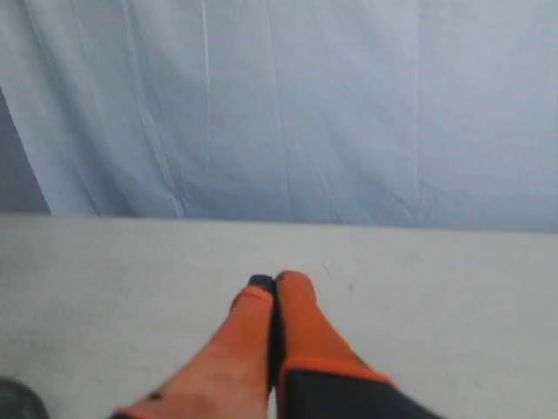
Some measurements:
> I want to know how far the spot at <478, 144> is from the camera. I need it in inches.
28.0
> Can you tell me whether the spot at <154, 385> or the spot at <489, 213> is closer to the camera?
spot at <154, 385>
> What's the depth to the spot at <81, 69> in inches?
35.3
> In three-dimensional space, how far apart are the spot at <486, 216> and the spot at <478, 144> in inches?
5.2
> When you look at this photo, can you tell me which of the two, the spot at <396, 277> or the spot at <486, 216>, is positioned farther away from the camera that took it?
spot at <486, 216>
> How far are the spot at <489, 213> and the spot at <396, 277> from each other in inches?
11.3
> Estimate the true distance between the spot at <154, 385> and the spot at <81, 69>. I need it in inches.
27.9
> What depth would a depth sensor at the camera report for the spot at <433, 155> in inches?
29.1
